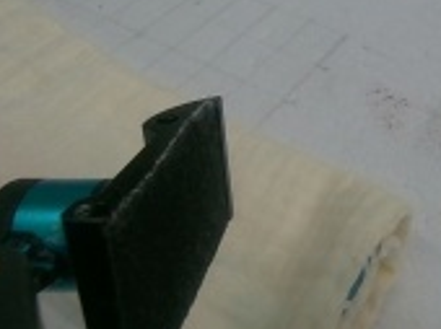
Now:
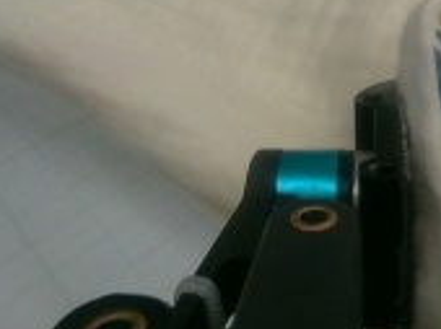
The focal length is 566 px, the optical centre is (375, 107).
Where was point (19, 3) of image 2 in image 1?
out of view
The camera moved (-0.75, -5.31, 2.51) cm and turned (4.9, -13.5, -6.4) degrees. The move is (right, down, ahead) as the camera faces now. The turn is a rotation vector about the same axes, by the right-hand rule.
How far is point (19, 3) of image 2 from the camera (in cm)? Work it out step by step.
Same point in image 1: out of view, so can't triangulate
Depth ≈ 16.5 cm
